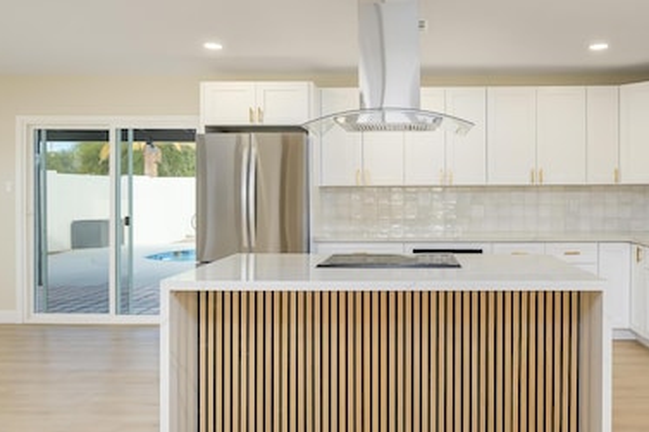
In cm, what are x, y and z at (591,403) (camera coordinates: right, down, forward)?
(121, 85, 251)

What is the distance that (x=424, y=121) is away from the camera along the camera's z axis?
311cm

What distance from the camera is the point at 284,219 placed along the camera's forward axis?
489cm

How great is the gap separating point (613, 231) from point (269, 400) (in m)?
3.82

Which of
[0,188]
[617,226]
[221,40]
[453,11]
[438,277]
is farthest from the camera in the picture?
[0,188]

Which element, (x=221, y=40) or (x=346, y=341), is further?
(x=221, y=40)

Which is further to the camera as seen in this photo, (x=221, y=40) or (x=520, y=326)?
(x=221, y=40)

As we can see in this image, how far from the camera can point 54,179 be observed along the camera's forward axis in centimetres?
615

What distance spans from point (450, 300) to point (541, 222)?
2962mm

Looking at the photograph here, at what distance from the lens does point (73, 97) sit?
19.6ft

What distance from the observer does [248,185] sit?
490 cm

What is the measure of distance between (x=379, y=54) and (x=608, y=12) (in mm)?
1567

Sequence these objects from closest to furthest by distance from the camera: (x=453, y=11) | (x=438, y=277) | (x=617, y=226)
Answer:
1. (x=438, y=277)
2. (x=453, y=11)
3. (x=617, y=226)

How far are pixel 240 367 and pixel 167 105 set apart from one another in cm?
360

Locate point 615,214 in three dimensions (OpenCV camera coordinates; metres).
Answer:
(2.76, -0.01, 5.18)

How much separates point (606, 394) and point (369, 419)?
43.6 inches

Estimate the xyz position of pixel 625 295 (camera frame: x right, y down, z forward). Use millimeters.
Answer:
(2576, 680, 4674)

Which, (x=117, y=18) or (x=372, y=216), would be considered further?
(x=372, y=216)

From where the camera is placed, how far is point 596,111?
16.1 ft

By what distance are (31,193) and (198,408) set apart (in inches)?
158

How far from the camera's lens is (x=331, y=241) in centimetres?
500

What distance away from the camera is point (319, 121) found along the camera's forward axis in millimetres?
3237

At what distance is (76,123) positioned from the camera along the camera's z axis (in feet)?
19.6
